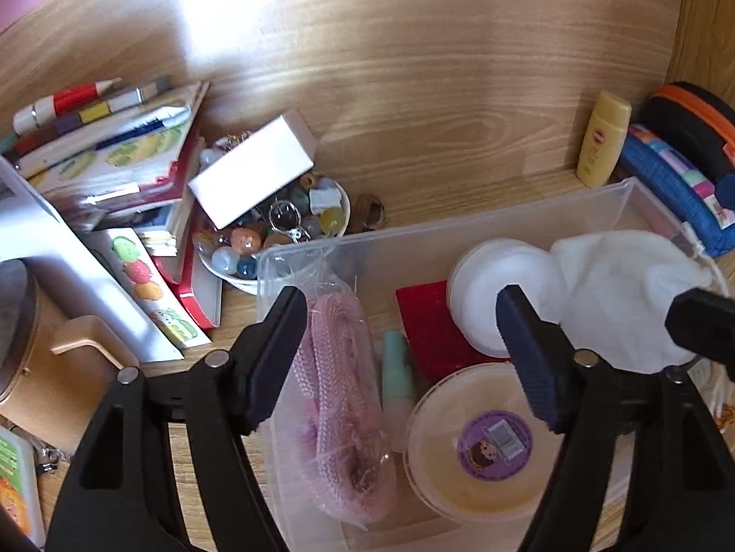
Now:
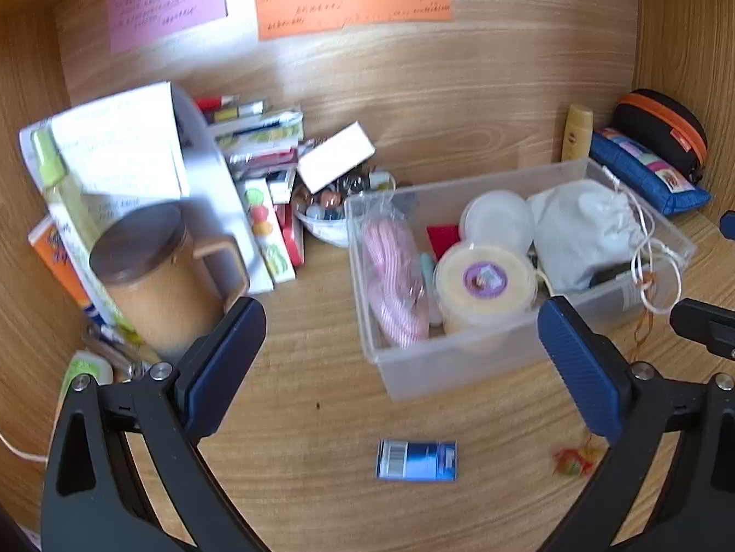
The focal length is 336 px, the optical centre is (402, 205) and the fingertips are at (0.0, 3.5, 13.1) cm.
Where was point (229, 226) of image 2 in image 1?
[100, 291]
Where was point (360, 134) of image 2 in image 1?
[290, 137]
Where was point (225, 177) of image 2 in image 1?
[66, 233]
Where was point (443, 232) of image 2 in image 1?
[422, 298]
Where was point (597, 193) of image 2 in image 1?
[672, 265]
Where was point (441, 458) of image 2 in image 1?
out of view
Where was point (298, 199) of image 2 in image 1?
[201, 237]
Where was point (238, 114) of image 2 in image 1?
[110, 110]
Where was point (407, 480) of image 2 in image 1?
out of view
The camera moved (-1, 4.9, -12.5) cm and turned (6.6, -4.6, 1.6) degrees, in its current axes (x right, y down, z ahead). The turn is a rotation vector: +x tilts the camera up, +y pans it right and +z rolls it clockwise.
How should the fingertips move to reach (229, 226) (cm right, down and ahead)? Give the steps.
Match in image 1: (100, 291)
Lens distortion: too large to triangulate
Depth ≈ 25.5 cm
Right of the camera ≈ -14.5 cm
Down from the camera ≈ 1.8 cm
From the fingertips = (right, down, depth) − fingertips = (-14.5, 1.8, 25.5) − (0.0, 3.5, 13.1) = (-14.5, -1.7, 12.4) cm
Between the fingers? no
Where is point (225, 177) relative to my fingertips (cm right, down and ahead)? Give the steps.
Match in image 1: (66, 233)
Lens distortion: too large to triangulate
Depth ≈ 22.8 cm
Right of the camera ≈ -13.3 cm
Down from the camera ≈ -2.1 cm
From the fingertips = (right, down, depth) − fingertips = (-13.3, -2.1, 22.8) − (0.0, 3.5, 13.1) = (-13.3, -5.6, 9.7) cm
Between the fingers? no
